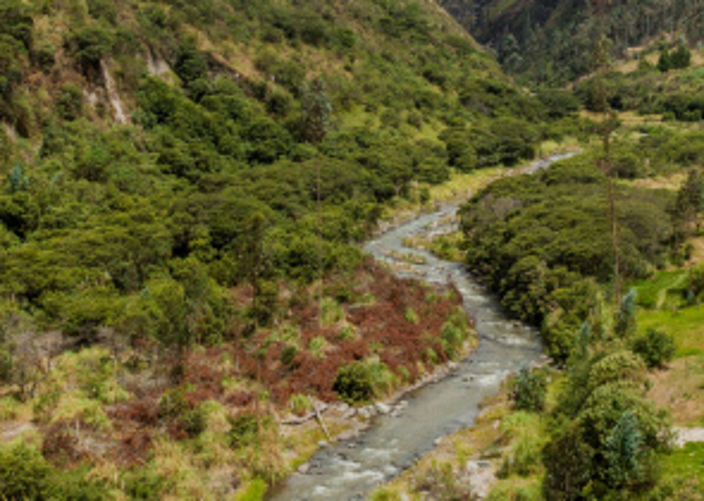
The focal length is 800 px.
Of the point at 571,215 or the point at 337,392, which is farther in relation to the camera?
the point at 571,215

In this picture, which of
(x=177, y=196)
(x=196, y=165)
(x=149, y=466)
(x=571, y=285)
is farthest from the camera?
(x=196, y=165)

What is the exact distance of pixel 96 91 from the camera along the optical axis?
6997cm

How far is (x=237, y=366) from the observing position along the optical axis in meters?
37.9

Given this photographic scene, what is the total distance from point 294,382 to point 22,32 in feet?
135

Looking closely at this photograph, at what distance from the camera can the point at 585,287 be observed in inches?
1876

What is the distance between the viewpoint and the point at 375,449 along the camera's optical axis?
33930 millimetres

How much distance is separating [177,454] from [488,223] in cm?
4319

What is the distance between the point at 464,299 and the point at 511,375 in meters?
16.1

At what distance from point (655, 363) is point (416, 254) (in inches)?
1332

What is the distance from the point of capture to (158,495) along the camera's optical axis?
2788 centimetres

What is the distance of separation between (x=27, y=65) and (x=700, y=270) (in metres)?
51.5

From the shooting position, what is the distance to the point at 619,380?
2863 cm

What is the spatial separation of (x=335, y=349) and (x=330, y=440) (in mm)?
7063

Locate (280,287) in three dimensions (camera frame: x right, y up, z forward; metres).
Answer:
(-3.99, -2.09, 48.27)

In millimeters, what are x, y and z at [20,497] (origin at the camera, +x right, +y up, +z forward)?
(-9649, -7241, 25456)

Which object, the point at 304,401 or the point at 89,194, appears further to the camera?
the point at 89,194

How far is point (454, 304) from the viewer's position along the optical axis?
50316 mm

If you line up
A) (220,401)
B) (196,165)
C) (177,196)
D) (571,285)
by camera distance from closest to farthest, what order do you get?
(220,401)
(571,285)
(177,196)
(196,165)

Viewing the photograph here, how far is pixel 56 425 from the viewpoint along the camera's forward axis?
30.2m

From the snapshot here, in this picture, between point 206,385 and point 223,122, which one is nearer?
point 206,385

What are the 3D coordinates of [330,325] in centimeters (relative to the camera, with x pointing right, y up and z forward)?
(-96, -399, 4410)

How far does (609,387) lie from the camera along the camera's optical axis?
2636 cm
